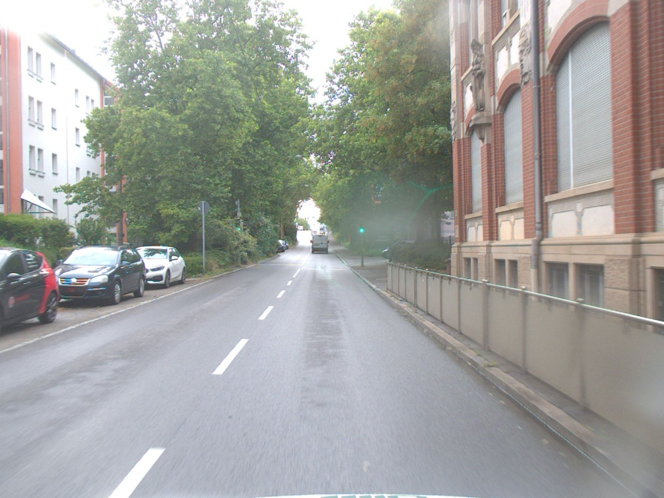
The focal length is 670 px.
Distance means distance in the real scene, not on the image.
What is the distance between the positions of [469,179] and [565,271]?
871cm

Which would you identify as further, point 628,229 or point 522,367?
point 628,229

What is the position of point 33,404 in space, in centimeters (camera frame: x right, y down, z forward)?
(-287, 143, 654)

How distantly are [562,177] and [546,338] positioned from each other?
24.3 feet

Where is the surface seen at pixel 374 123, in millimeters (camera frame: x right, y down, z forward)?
(2115, -5978, 33553)

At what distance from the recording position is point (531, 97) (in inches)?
559

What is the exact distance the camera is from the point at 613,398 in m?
5.41

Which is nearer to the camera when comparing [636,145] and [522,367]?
[522,367]

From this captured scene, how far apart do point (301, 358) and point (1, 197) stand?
33678 mm

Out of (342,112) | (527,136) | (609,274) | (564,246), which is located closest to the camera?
(609,274)

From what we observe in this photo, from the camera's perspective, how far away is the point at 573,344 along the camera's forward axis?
6.30 meters

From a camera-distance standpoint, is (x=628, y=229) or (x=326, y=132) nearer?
(x=628, y=229)

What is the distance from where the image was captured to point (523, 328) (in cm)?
776

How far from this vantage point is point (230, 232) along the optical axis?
1539 inches

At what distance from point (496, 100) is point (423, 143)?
836cm

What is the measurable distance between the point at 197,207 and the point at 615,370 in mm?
27131

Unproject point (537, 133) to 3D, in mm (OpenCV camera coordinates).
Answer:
(4234, -2274, 13827)

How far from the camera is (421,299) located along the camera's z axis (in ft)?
51.2

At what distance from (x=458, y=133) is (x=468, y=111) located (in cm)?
90

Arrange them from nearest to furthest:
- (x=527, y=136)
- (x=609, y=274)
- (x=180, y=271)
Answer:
(x=609, y=274) → (x=527, y=136) → (x=180, y=271)

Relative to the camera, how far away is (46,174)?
40295mm

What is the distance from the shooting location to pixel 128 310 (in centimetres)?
1573

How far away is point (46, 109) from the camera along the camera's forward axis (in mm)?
40521
